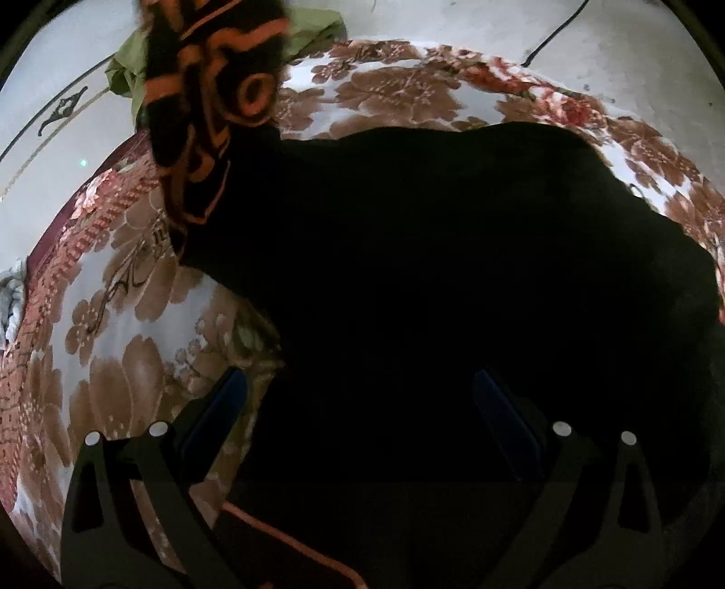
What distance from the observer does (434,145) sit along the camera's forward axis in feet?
0.791

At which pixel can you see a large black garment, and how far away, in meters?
[431, 281], 0.166 meters

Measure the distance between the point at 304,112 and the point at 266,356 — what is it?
0.355 metres

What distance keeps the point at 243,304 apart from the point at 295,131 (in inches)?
10.09

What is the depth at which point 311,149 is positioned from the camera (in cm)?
26.0

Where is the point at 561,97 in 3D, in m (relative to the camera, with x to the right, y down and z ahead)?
(0.368, -0.365, 0.313)

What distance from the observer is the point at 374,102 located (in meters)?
0.341

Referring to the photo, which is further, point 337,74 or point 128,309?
point 337,74

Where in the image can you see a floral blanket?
(113, 326)

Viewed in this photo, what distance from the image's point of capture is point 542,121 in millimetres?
301

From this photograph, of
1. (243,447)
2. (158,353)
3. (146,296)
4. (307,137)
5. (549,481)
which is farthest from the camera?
(307,137)

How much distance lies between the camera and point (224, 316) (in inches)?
7.06

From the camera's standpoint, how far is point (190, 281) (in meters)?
0.198

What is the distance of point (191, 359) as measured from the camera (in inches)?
6.48

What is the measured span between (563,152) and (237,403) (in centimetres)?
29.4

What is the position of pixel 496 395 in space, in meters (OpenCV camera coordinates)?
(0.050, 0.038, 0.091)

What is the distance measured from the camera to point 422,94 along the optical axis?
34.1 centimetres

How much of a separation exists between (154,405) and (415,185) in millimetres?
261

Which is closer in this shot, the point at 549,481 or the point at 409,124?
the point at 549,481
